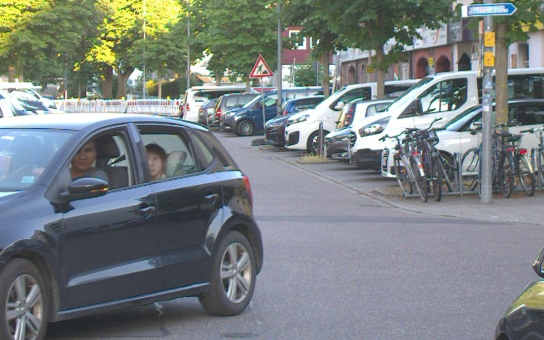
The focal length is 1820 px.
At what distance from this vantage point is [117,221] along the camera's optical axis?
11.0m

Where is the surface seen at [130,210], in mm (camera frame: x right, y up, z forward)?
(-881, -253, 11270)

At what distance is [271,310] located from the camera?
1283cm

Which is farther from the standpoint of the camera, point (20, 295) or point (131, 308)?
point (131, 308)

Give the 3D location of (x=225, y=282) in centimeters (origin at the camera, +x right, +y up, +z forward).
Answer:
(-31, -75, 1224)

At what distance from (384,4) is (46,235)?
32447 mm

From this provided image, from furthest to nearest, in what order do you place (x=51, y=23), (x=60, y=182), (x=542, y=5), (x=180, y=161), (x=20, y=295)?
1. (x=51, y=23)
2. (x=542, y=5)
3. (x=180, y=161)
4. (x=60, y=182)
5. (x=20, y=295)

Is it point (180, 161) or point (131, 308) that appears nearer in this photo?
point (131, 308)

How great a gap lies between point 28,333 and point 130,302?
1.03 m

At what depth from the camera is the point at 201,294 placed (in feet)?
39.4

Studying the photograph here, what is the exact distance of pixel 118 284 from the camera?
11153 millimetres

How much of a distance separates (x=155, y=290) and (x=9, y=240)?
136 centimetres

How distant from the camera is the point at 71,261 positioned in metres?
10.9

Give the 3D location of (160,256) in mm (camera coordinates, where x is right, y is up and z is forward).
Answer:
(-702, -541, 11406)

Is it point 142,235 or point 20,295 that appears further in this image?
point 142,235

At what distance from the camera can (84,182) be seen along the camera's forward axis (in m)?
11.0

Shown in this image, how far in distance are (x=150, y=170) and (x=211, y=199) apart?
92cm

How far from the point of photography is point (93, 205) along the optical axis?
11.0 metres

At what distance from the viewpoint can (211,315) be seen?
12721mm

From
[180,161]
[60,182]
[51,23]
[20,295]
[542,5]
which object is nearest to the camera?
[20,295]

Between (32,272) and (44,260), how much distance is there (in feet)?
0.61

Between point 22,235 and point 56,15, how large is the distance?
64.4 meters

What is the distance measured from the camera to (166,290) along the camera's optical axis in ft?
37.8
